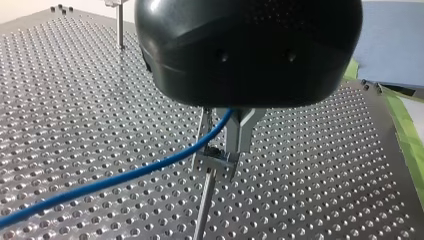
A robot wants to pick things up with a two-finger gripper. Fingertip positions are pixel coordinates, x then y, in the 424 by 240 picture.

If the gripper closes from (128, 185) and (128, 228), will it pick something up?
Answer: Yes

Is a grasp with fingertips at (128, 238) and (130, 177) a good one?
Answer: Yes

